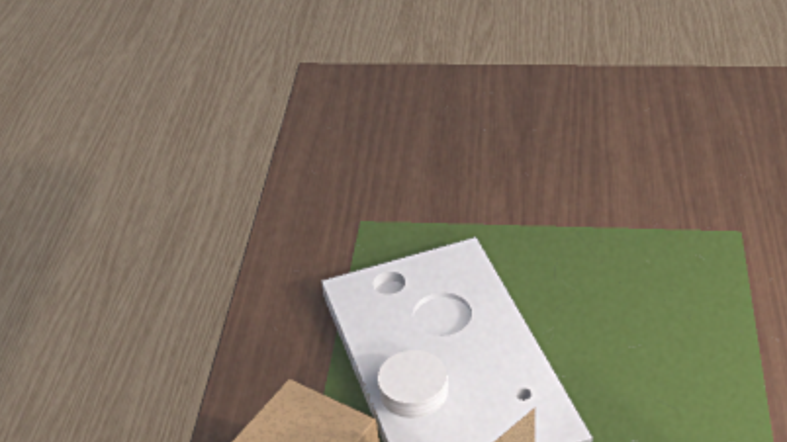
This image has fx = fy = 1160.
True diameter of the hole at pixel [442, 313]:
41mm
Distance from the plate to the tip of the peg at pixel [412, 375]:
15mm
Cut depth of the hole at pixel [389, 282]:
10mm
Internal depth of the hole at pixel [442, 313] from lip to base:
5mm
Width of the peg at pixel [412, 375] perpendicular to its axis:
44mm
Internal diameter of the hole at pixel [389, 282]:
23mm
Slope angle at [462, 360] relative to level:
0 degrees
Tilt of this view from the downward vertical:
48 degrees
